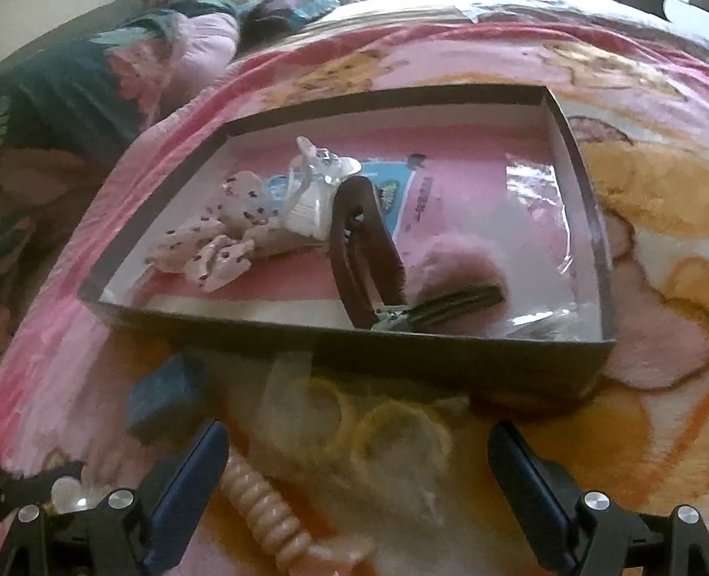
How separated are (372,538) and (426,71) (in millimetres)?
450

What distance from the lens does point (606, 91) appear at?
276 millimetres

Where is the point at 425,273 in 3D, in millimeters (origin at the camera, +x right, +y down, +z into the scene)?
(24, -5, 123)

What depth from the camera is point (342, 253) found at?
17.0 centimetres

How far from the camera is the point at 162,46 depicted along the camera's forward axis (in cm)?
44.7

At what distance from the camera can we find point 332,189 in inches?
7.44

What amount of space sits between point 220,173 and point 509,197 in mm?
262

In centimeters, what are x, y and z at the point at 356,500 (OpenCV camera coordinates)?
(0.1, 7.5, 11.4)

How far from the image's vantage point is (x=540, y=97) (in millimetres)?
224

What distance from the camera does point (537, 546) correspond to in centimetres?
6.4

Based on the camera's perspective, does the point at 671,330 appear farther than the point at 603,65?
No

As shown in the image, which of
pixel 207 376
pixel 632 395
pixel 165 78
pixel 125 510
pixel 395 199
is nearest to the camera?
pixel 125 510

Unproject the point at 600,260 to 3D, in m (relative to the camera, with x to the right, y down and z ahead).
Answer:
(0.093, -0.013, 0.116)

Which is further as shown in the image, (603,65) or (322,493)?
(603,65)

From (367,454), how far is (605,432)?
0.302 feet

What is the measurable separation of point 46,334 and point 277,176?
28.1cm

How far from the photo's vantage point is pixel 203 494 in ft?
0.282

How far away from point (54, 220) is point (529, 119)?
2.141ft

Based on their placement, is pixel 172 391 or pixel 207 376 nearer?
pixel 172 391

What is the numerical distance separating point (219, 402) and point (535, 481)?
0.455 ft

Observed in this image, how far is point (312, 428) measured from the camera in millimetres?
130

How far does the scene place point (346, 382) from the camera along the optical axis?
0.447 ft

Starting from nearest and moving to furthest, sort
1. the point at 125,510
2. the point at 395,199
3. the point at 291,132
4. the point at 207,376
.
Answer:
the point at 125,510
the point at 207,376
the point at 395,199
the point at 291,132
